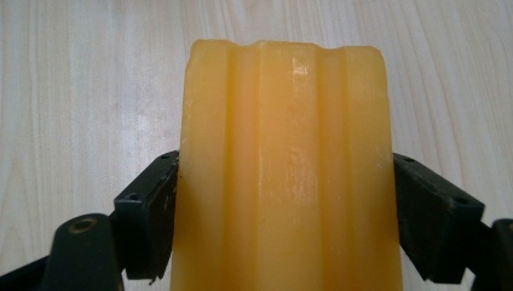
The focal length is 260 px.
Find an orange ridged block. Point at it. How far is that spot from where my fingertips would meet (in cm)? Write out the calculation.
Where the fingertips would meet: pixel (276, 160), depth ≈ 11.2 cm
Orange ridged block: pixel (286, 223), depth ≈ 7.6 cm
Ahead = object depth - fingertip depth = 7.6 - 11.2 = -3.6 cm
Right of the fingertips ≈ 0.0 cm
Down from the fingertips ≈ 1.6 cm
Total distance = sqrt(ahead^2 + right^2 + down^2) = sqrt((-3.6)^2 + 0.0^2 + 1.6^2) = 3.9 cm
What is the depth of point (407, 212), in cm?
7.8
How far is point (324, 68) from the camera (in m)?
0.09
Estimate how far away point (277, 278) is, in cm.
7.3
